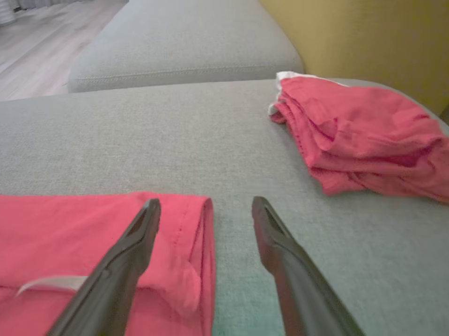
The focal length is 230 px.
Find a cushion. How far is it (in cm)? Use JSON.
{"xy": [172, 40], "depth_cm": 52.5}
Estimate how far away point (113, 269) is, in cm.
7.1
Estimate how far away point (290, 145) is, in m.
0.238
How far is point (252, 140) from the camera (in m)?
0.245
